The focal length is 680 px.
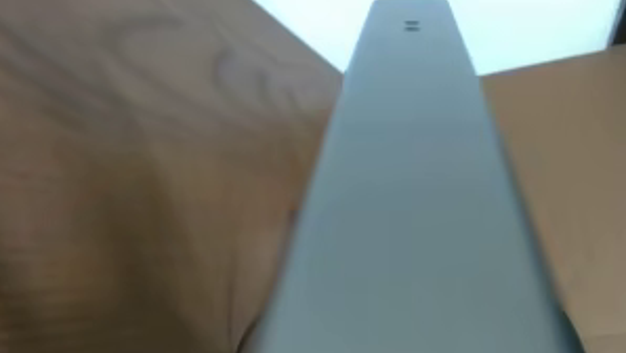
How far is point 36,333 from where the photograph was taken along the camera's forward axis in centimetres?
32.0

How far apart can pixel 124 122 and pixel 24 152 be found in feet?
0.295

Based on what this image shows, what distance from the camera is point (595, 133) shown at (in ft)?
3.132

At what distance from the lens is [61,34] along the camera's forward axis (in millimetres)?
388

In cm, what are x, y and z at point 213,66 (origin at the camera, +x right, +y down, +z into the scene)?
(-7.4, -8.4, 56.1)

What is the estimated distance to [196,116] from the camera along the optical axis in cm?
51.4

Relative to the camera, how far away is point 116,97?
0.423 metres

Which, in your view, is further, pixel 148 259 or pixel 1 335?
pixel 148 259

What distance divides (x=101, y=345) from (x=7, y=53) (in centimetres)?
14.6

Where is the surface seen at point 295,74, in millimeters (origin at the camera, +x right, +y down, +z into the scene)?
(-15, -107, 758)

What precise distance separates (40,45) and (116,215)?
0.094 m

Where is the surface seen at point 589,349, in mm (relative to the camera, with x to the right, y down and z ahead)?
(398, 248, 920)

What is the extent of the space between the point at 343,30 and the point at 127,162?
433mm

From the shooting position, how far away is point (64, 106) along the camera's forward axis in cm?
37.5

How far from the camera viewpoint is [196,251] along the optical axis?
0.471m

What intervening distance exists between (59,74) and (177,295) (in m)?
0.145

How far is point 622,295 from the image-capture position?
91.2 cm

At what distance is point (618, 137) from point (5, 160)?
0.843 meters

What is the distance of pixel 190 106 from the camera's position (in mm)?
507
